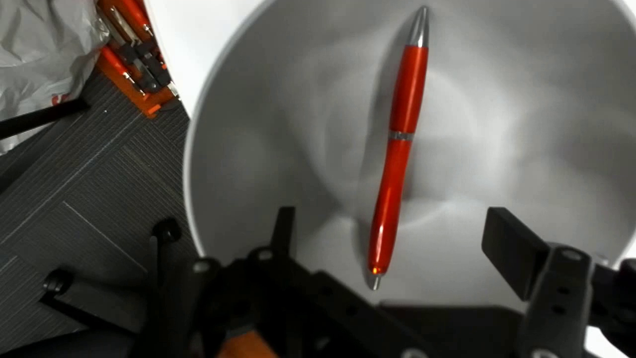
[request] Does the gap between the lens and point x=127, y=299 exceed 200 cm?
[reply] no
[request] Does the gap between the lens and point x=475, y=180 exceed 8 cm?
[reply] yes
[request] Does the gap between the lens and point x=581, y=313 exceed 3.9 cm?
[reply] yes
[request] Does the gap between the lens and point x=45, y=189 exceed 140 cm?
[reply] no
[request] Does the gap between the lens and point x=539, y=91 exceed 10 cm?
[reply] yes
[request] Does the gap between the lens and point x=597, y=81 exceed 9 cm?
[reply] yes
